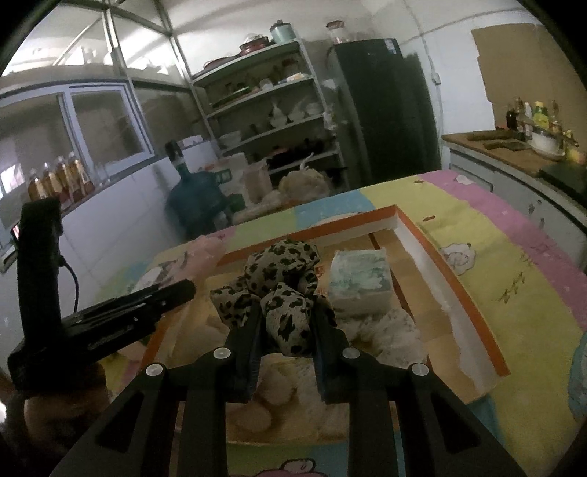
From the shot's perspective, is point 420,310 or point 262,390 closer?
point 262,390

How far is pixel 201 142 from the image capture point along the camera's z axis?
1.561m

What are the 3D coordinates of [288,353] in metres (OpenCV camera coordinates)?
(0.000, 0.044, 0.089)

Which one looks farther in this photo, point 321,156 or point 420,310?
point 321,156

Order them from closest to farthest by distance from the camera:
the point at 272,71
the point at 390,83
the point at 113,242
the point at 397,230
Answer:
the point at 397,230
the point at 113,242
the point at 390,83
the point at 272,71

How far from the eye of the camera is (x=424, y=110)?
54.32 inches

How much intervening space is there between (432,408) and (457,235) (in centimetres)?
24.0

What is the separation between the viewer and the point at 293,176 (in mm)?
1160

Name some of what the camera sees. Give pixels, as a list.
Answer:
- worktop (488,272)

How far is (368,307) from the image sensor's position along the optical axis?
16.2cm

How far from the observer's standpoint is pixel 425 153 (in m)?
1.588

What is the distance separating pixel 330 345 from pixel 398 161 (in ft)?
6.430

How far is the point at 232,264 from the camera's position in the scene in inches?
12.03

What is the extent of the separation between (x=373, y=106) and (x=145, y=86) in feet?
5.555

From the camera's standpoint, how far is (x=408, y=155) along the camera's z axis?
5.263 ft

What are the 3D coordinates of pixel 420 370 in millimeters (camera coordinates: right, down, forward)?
(47, 42, 62)

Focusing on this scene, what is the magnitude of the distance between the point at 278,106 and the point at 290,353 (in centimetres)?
215.1

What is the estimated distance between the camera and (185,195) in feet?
3.198
